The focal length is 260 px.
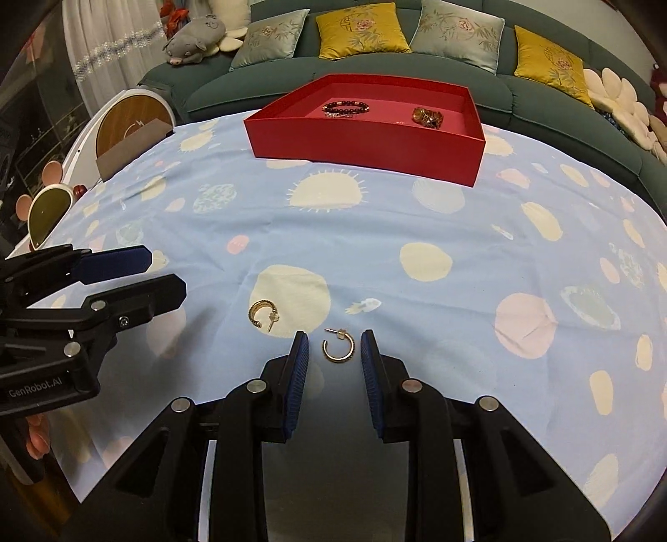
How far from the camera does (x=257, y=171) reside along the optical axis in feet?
0.82

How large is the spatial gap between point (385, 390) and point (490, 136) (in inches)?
13.70

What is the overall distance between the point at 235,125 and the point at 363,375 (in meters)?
0.42

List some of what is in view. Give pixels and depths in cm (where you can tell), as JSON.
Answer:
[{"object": "cloth", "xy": [417, 217], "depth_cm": 18.3}, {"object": "sofa", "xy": [520, 83]}, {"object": "tray", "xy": [367, 138], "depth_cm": 20.5}, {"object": "gold hoop", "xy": [338, 348]}]

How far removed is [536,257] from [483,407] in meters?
0.15

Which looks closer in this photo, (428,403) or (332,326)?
(428,403)

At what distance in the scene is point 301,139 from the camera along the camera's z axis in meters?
0.23

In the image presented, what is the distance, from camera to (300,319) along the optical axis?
0.474 ft

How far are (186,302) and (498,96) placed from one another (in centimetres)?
96.3

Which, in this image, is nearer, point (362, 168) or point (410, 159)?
point (410, 159)

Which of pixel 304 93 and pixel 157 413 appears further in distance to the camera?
pixel 304 93

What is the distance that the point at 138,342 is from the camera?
0.14m

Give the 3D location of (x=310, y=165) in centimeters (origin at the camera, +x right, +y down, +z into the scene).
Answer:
(-2.3, -10.5, 24.2)

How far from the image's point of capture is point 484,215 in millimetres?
178

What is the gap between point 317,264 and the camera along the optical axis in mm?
167

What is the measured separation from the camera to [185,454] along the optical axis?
0.155 ft

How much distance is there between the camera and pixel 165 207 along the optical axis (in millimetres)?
243

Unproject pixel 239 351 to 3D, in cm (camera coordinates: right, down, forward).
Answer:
(-5.5, 4.7, 13.6)
